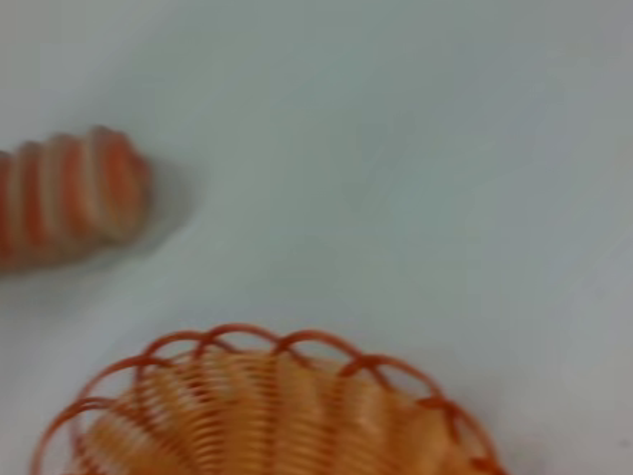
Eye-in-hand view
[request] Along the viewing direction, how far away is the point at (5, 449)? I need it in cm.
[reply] 38.0 cm.
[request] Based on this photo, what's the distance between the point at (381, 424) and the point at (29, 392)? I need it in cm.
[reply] 16.9 cm.
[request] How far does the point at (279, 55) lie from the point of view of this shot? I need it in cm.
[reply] 44.9 cm.
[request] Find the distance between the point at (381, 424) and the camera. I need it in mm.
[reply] 316 mm.
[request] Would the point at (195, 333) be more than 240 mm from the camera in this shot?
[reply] Yes.
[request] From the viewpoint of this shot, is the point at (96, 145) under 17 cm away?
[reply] No.
